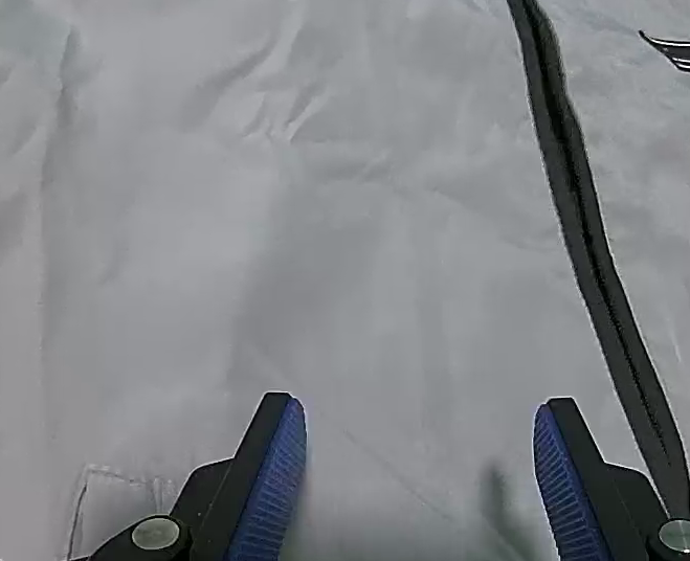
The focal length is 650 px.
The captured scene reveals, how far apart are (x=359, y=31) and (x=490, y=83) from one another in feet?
0.18

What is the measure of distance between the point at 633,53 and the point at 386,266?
19.8cm

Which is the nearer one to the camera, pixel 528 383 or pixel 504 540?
pixel 504 540

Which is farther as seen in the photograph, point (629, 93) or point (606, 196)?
point (629, 93)

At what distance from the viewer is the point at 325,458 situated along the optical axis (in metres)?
0.15

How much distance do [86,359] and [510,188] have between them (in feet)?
0.48

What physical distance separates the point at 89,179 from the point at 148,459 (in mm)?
74

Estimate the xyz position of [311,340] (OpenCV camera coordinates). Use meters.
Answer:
(-0.009, 0.015, 0.164)

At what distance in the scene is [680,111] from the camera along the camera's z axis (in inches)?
10.62

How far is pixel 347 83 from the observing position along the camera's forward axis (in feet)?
0.70

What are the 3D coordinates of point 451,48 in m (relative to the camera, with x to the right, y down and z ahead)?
(0.041, -0.091, 0.240)

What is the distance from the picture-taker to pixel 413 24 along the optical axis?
0.780ft

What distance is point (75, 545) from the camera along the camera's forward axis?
0.12m

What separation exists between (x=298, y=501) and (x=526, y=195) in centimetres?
13.1

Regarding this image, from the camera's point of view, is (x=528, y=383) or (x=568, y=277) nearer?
(x=528, y=383)

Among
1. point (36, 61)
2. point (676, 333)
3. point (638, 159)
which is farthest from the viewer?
point (638, 159)

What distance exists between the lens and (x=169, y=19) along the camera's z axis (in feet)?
0.64

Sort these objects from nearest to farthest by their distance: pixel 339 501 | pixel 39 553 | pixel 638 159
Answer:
pixel 39 553 → pixel 339 501 → pixel 638 159

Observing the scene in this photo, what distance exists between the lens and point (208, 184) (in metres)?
0.17

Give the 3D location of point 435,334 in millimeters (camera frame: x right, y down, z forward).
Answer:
(25, 15, 176)

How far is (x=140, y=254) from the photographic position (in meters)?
0.16

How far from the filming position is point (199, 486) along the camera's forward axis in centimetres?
9.2

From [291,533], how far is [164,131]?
0.11 metres
